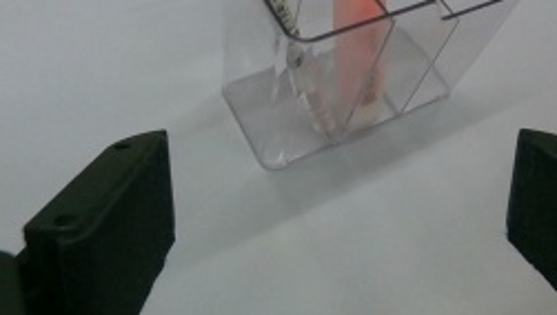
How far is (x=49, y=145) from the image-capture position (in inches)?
9.37

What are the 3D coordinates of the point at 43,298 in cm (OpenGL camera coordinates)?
(-3.2, -1.9, -6.8)

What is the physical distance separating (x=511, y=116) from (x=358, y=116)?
0.351ft

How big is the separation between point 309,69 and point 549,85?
20.1 centimetres

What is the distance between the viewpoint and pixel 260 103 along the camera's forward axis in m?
0.209

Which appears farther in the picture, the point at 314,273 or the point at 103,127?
the point at 103,127

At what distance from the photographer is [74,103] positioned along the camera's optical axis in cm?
25.0

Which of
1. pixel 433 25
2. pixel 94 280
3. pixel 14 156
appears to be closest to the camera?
pixel 94 280

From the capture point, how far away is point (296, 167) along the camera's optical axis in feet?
0.812

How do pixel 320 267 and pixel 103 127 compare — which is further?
pixel 103 127

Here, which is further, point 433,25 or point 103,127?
point 103,127

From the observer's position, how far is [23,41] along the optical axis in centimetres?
26.5

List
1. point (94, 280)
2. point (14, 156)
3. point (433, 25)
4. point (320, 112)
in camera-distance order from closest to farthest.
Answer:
point (94, 280) < point (433, 25) < point (320, 112) < point (14, 156)

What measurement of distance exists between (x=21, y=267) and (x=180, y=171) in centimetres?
17.2

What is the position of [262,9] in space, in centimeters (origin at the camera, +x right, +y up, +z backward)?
(-0.5, 5.2, -16.8)

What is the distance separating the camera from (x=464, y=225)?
24.3 centimetres

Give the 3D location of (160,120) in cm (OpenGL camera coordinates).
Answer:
(-6.0, 1.9, -25.1)

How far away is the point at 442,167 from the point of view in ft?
0.844

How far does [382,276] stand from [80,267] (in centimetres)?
18.1

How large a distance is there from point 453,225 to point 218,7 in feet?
0.606

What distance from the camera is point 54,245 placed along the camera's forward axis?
6.6cm

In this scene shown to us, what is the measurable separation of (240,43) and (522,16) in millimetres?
224

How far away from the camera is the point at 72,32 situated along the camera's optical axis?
0.890 feet
